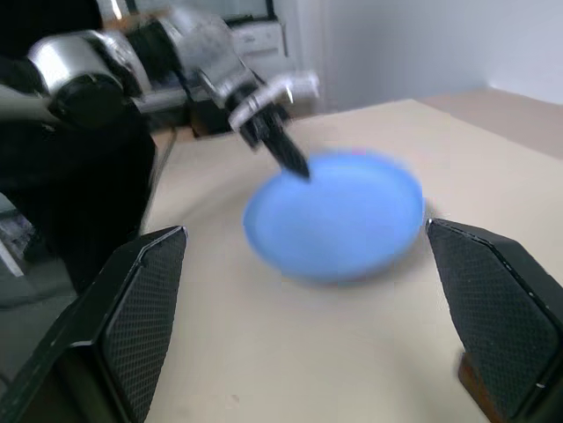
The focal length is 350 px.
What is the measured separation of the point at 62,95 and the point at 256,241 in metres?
0.226

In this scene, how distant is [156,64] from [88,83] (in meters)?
0.076

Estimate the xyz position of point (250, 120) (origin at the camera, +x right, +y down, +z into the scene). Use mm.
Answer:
(-29, -99, 377)

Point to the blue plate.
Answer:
(339, 216)

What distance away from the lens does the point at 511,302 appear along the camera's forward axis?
0.218 ft

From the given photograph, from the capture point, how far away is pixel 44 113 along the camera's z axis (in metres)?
0.321

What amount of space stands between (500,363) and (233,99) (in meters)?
0.357

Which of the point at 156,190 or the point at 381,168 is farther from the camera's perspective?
the point at 156,190

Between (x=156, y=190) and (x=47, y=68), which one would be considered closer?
(x=47, y=68)

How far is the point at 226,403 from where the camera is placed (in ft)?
0.805

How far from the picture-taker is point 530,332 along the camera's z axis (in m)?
0.062

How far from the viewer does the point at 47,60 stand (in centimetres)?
30.8

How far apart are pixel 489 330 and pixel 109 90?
1.150 ft

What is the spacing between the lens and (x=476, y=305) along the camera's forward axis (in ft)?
0.254

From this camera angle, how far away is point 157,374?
73 millimetres

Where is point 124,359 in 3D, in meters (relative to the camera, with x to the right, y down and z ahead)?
(-0.027, 0.026, 0.061)

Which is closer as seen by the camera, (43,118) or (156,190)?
(43,118)

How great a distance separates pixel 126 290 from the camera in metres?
0.064
